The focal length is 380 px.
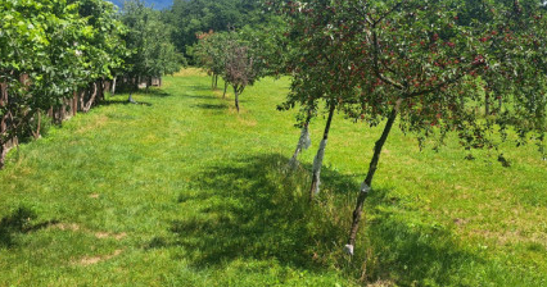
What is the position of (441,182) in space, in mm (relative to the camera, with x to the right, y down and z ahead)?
(6069, 1414, 13364)

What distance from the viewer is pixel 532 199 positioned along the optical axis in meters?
11.6

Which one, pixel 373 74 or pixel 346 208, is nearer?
pixel 373 74

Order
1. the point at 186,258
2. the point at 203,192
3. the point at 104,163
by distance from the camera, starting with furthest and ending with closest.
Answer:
the point at 104,163
the point at 203,192
the point at 186,258

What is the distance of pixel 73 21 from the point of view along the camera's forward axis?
13.7m

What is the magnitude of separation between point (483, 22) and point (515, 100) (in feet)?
6.03

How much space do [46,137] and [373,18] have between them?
48.5 ft

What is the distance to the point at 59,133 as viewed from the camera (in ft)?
56.8

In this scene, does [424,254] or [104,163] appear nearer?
[424,254]

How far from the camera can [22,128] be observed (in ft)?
27.5

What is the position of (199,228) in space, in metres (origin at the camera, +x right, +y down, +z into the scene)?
(-1.69, 1.98, 9.05)

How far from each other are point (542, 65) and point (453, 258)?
4216mm

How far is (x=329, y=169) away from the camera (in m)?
14.6

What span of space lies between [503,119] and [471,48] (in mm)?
1796

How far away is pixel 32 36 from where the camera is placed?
21.3 feet

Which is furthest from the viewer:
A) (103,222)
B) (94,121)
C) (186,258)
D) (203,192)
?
(94,121)

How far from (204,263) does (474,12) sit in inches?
297

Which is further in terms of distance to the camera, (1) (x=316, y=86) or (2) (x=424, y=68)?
(1) (x=316, y=86)

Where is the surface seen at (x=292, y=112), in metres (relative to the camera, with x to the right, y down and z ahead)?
(1.55, -2.50, 30.34)

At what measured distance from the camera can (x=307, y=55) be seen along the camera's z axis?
796 centimetres

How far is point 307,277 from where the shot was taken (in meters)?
7.01

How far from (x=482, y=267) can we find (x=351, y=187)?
5314 millimetres

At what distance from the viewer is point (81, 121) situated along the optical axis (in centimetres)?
2047
